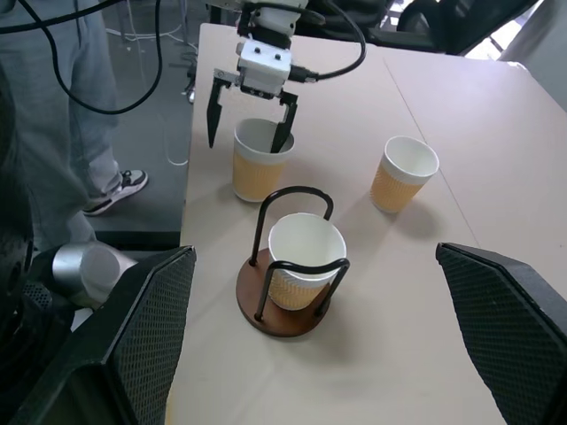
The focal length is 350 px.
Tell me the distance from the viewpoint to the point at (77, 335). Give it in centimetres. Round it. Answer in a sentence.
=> That's 6 cm.
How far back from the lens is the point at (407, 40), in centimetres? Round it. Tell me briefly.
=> Depth: 107 cm.
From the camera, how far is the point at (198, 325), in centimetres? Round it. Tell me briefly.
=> 35 cm, roughly.
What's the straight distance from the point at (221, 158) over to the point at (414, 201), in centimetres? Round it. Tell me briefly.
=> Somewhere around 29 cm.
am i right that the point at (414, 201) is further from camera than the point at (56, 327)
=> yep
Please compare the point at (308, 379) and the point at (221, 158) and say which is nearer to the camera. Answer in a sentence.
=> The point at (308, 379) sits closer.
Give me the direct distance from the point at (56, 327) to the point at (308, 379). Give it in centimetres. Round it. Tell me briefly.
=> About 30 cm apart.
